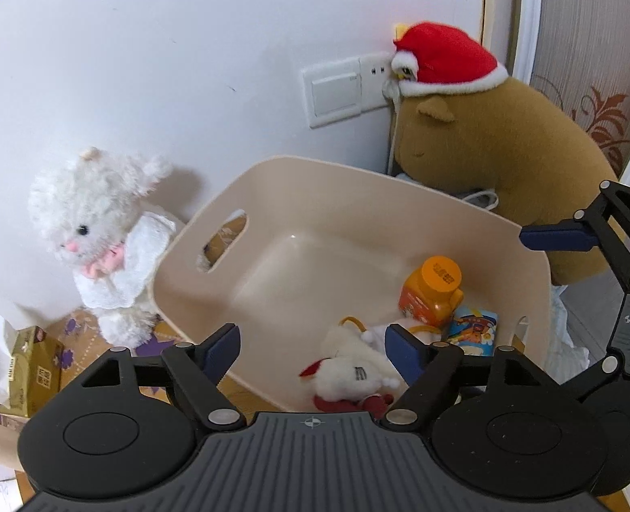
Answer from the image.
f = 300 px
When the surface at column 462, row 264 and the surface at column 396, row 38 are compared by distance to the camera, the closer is the surface at column 462, row 264.
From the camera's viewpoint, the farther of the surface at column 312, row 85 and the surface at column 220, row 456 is the surface at column 312, row 85.
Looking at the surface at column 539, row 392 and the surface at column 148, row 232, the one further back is the surface at column 148, row 232.
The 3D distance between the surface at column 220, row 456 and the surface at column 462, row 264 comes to 28 cm.
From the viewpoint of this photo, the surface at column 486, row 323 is 26 cm away.
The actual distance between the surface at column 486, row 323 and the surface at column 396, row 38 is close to 40 cm.
